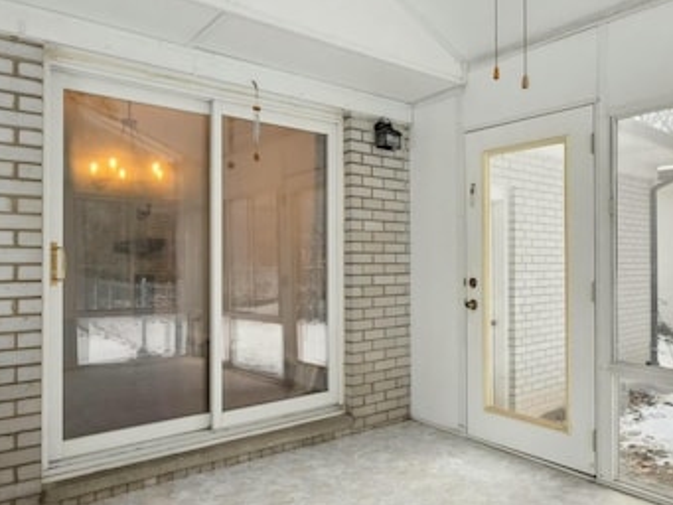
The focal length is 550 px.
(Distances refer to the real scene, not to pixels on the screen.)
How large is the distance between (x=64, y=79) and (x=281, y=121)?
1409mm

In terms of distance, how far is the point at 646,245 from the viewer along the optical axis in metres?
3.07

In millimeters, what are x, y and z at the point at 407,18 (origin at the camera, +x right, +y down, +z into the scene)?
(493, -1581, 3787)

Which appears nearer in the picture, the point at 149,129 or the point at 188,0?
the point at 188,0

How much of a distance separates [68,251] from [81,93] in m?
0.92

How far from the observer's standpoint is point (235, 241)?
388cm

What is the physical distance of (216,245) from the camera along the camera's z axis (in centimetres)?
374

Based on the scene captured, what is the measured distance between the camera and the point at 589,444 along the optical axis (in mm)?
3246

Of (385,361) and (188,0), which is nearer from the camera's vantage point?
(188,0)

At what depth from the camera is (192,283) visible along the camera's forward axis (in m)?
3.71

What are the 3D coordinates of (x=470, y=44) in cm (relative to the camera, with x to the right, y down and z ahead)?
(95, -146, 389)

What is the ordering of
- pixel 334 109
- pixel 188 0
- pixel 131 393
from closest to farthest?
pixel 188 0, pixel 131 393, pixel 334 109

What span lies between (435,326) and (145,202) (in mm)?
2326

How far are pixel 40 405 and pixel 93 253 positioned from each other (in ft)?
2.91

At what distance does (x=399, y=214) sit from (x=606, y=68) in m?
1.91

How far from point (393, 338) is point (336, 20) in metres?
2.42

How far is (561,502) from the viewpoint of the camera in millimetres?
2956

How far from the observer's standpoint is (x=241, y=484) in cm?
333

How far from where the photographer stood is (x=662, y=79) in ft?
9.75

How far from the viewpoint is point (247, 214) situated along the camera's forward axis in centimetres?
394

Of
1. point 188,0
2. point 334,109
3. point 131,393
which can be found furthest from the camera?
point 334,109

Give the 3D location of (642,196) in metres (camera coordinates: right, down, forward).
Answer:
(1.77, -0.32, 3.09)

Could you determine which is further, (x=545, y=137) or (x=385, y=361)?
(x=385, y=361)
